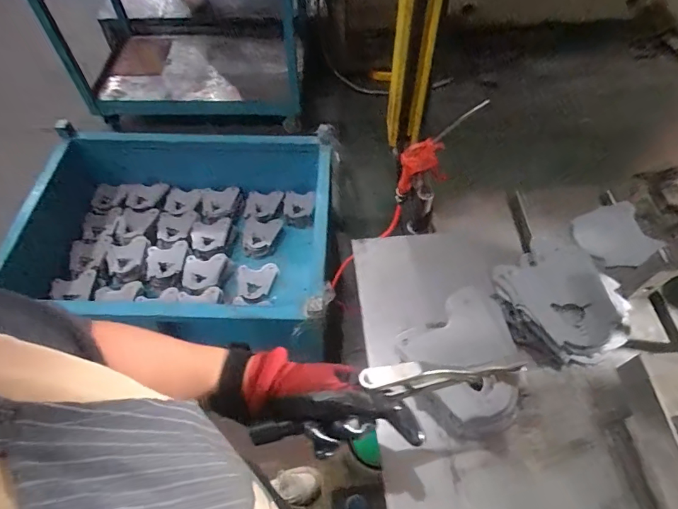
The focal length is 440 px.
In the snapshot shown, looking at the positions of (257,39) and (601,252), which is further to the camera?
(257,39)

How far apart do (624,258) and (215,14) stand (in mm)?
2291

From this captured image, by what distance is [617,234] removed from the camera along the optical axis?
0.71 metres

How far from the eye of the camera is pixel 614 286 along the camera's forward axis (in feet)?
1.97

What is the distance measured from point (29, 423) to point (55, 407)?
1.3 cm

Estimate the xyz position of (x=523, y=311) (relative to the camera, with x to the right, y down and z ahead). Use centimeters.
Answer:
(23.8, 7.3, 56.2)

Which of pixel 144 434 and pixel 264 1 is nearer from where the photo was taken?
pixel 144 434

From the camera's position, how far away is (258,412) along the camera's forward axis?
1.329ft

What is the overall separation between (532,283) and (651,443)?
0.22m

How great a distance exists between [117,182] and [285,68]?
45.37 inches

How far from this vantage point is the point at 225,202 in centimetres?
169.1

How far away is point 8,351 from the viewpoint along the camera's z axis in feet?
0.70

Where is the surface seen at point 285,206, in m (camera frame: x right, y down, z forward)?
(-0.211, -0.186, 1.708)

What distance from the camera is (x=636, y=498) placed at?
50.6 centimetres

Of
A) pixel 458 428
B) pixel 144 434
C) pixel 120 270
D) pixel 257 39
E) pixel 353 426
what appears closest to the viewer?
pixel 144 434

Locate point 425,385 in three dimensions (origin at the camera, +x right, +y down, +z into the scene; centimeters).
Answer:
(8.1, 12.3, 41.0)

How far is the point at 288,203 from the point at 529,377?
4.178 feet

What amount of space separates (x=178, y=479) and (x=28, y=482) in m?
0.08

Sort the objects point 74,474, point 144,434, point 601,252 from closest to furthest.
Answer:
point 74,474
point 144,434
point 601,252

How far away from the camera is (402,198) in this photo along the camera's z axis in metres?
0.83

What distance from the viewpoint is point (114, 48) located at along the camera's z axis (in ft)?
7.57

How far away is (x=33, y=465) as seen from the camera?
0.643 ft
